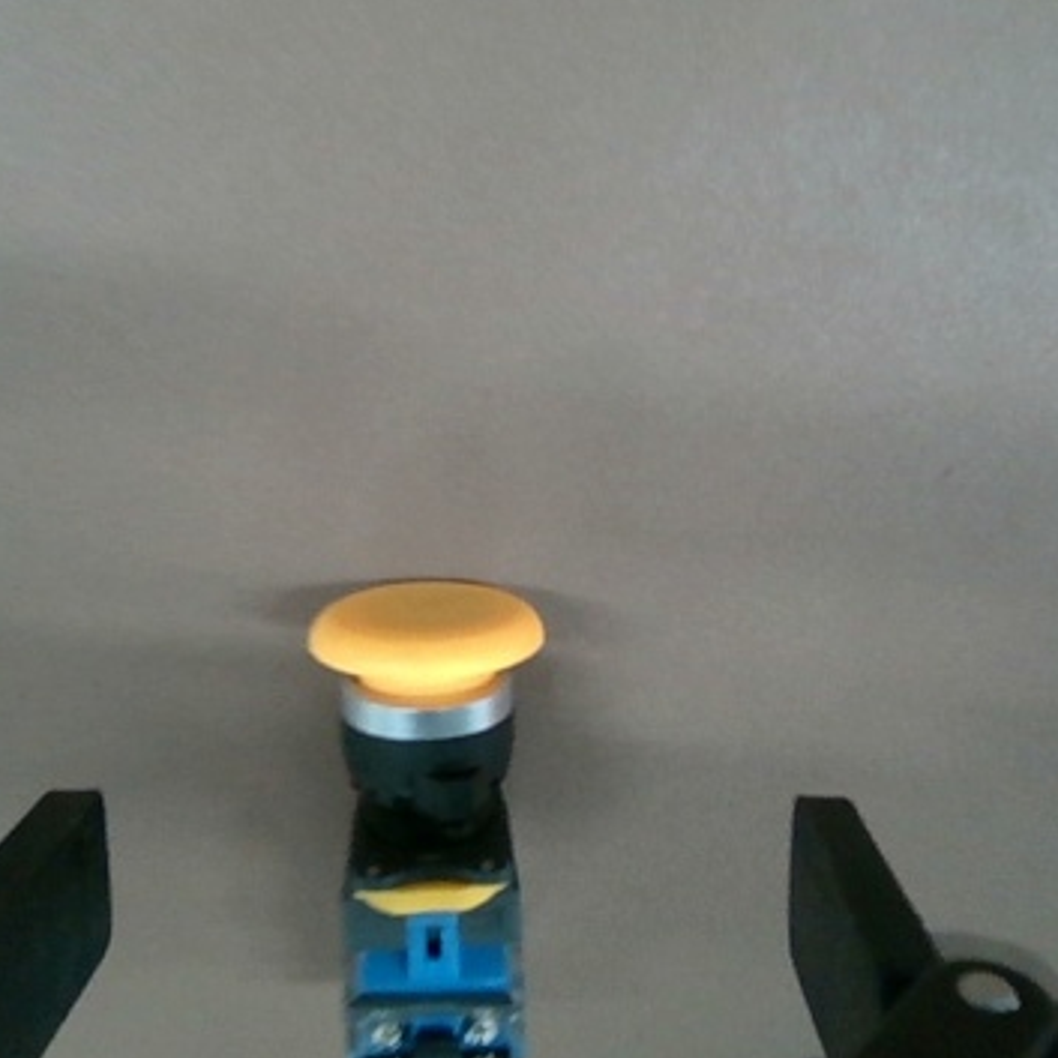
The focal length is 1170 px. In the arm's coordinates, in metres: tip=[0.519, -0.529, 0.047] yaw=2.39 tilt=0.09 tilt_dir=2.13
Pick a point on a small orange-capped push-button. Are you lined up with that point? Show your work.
Small orange-capped push-button: pixel (424, 642)
Where the gripper would land: (446, 802)
Offset right in the picture ≈ -0.002 m
Offset up in the picture ≈ 0.026 m
Picture right, in the arm's axes = (cos(yaw), sin(yaw)) = (cos(2.39), sin(2.39)) = (-0.731, 0.683)
Picture up, in the arm's axes = (-sin(yaw), cos(yaw)) = (-0.683, -0.731)
Move = offset right × picture right + offset up × picture up = -0.002 × (-0.731, 0.683) + 0.026 × (-0.683, -0.731) = (-0.016, -0.020) m
Goal = tip + move = (0.519, -0.529) + (-0.016, -0.020) = (0.503, -0.549) m
Distance to move = √((-0.016)² + (-0.020)²) = 0.026 m
Lined up (within 0.02 m)? 0.026 ≥ 0.02, so no
